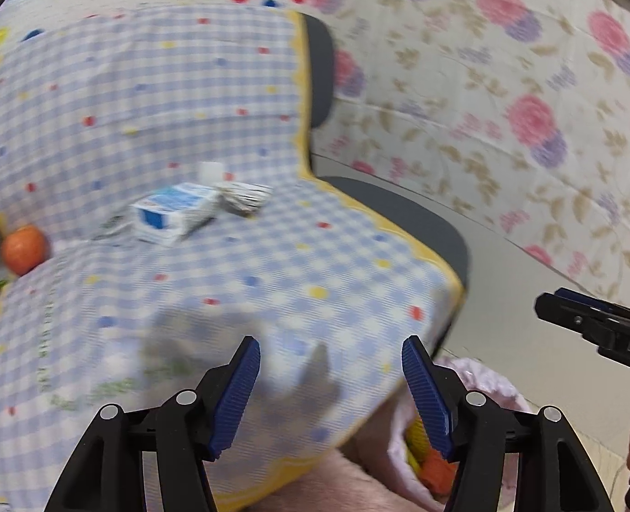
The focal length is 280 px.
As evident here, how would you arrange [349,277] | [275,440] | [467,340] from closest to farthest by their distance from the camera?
[275,440]
[349,277]
[467,340]

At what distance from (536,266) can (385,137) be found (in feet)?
1.573

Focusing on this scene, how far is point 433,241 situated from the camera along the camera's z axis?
34.9cm

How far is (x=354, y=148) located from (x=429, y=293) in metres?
0.550

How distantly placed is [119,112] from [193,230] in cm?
21.7

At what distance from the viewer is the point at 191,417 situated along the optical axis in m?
0.065

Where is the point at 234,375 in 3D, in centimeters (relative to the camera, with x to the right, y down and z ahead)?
(-2.8, 4.0, 8.8)

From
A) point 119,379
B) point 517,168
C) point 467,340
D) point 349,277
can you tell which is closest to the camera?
point 119,379

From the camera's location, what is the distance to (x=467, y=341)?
2.287 ft

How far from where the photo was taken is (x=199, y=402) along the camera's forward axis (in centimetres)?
6.9

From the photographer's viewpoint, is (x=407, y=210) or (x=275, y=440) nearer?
(x=275, y=440)

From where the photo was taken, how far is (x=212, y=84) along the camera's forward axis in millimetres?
361

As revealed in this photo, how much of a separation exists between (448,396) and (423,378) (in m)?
0.015

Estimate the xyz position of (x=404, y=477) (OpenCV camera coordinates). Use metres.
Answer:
(0.111, 0.281, 0.263)

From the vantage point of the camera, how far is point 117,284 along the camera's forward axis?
0.226m

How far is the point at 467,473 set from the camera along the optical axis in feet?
0.135

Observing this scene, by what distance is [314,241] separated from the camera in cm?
33.0

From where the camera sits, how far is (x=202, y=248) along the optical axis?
29.3 cm

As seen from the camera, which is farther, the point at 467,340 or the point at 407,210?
the point at 467,340

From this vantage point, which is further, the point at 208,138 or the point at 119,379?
the point at 208,138

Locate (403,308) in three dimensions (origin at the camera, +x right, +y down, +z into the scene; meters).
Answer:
(0.084, 0.049, 0.255)

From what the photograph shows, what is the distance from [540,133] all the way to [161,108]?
676 mm

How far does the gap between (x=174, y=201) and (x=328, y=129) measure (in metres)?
0.563
